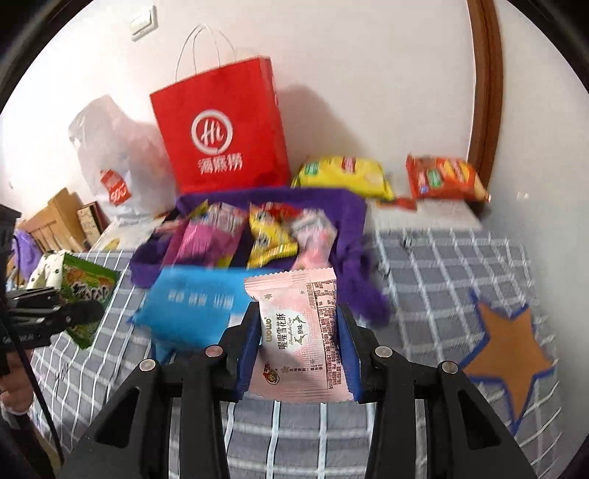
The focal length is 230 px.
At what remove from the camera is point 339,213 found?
0.353m

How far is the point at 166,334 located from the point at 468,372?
0.307 metres

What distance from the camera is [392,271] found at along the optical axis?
270 mm

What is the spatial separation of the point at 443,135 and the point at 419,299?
1.404ft

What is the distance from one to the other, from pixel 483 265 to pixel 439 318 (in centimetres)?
13.6

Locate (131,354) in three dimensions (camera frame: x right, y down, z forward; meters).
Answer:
(-0.218, 0.134, 0.211)

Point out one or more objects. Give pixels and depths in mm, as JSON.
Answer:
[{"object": "purple fabric bag", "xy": [350, 217], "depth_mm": 315}, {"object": "pink snack packet", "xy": [302, 332], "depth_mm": 99}, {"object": "red paper carrier bag", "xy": [221, 133], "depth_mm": 344}, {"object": "blue bag", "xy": [191, 306], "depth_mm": 196}, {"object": "yellow snack bag", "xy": [346, 177], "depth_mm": 399}]

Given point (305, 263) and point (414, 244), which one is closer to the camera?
point (305, 263)

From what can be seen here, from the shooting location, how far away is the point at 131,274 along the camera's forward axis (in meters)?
0.284

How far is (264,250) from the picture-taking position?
11.48 inches

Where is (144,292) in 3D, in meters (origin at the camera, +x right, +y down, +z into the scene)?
(-0.238, 0.064, 0.286)

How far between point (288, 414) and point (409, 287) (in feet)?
0.641

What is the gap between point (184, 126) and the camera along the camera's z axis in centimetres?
33.5

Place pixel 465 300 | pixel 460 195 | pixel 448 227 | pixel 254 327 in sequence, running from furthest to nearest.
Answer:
pixel 460 195 > pixel 448 227 > pixel 465 300 > pixel 254 327

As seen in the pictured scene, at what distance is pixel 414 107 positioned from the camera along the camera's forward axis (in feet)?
1.255

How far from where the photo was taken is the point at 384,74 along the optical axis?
0.345 metres

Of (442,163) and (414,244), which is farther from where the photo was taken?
(442,163)

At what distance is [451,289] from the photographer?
238 millimetres
